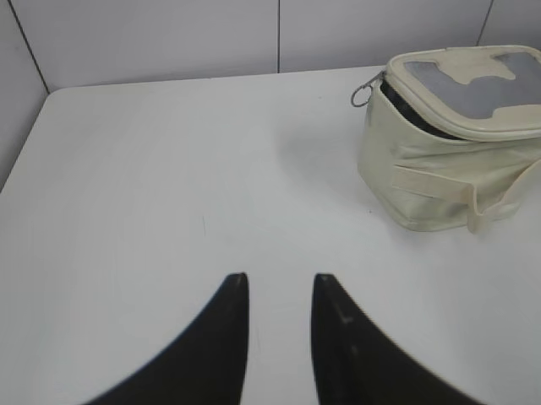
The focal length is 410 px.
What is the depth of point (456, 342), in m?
0.362
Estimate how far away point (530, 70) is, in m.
0.418
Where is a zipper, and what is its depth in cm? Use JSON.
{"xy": [423, 117], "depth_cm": 37.2}
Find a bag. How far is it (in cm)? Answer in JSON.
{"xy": [448, 143], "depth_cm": 36.0}
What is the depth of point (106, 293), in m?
0.402
